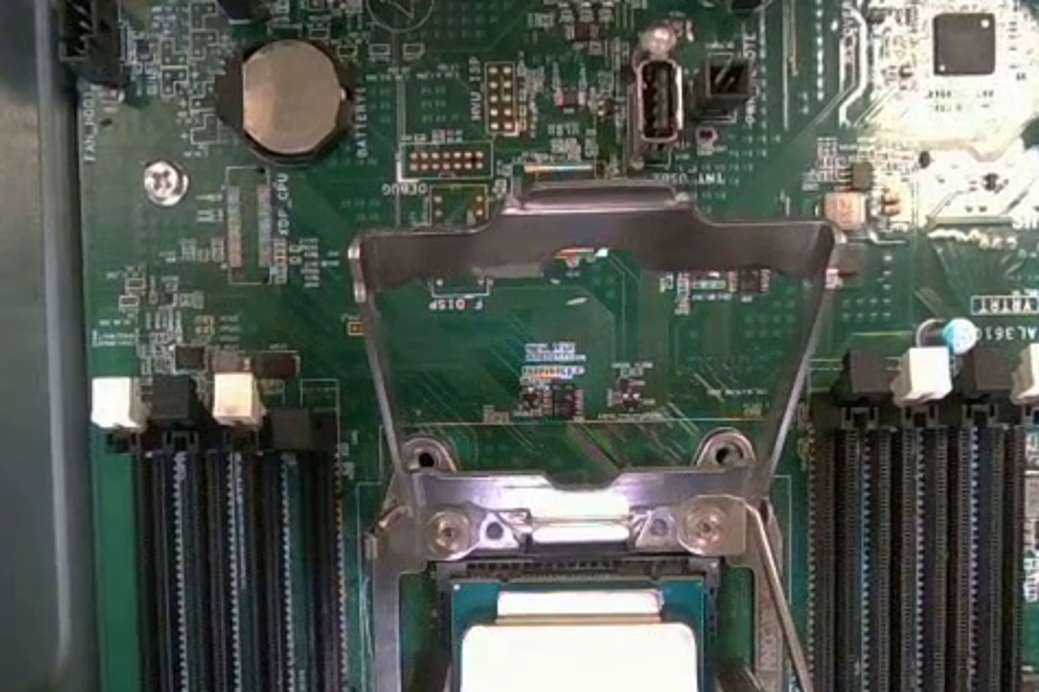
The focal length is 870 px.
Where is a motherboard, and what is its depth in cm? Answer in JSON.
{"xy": [967, 101], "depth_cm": 15.5}
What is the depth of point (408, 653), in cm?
16.0
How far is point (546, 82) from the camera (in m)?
0.16
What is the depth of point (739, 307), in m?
0.16
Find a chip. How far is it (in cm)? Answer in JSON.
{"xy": [967, 40], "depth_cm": 15.4}
